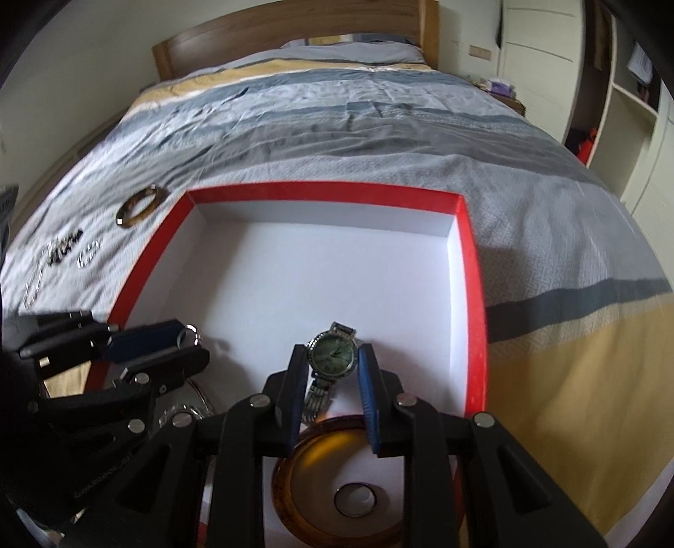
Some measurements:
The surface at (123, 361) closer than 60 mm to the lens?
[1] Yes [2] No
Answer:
2
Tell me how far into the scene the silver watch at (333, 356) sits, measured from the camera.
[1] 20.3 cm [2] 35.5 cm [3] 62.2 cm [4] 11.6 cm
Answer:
4
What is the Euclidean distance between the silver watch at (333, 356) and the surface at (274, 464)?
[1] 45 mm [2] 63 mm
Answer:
2
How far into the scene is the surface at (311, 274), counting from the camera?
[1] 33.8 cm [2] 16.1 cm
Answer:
2
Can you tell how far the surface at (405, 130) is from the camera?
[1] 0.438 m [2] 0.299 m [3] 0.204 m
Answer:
2
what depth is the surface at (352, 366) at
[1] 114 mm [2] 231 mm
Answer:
1
